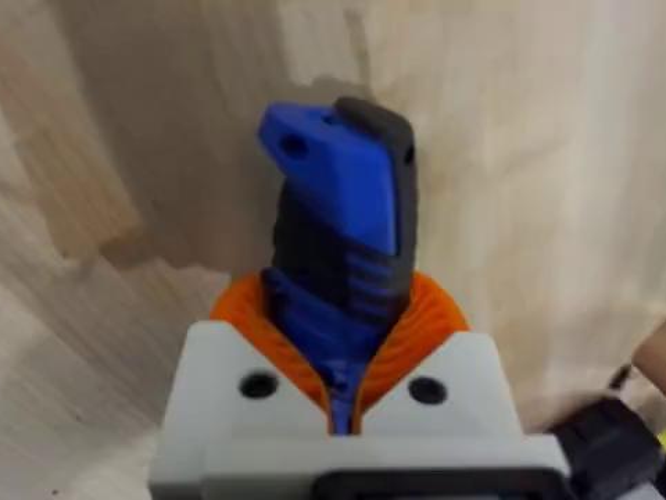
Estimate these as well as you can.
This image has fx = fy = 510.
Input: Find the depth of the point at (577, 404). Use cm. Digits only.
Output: 50.5
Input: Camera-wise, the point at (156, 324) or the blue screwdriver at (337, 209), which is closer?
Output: blue screwdriver at (337, 209)
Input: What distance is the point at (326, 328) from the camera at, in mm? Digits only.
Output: 161
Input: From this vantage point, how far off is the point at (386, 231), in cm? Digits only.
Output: 14.5
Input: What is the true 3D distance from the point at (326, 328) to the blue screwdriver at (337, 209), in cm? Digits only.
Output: 4.0
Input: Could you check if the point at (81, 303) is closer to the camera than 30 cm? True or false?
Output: true
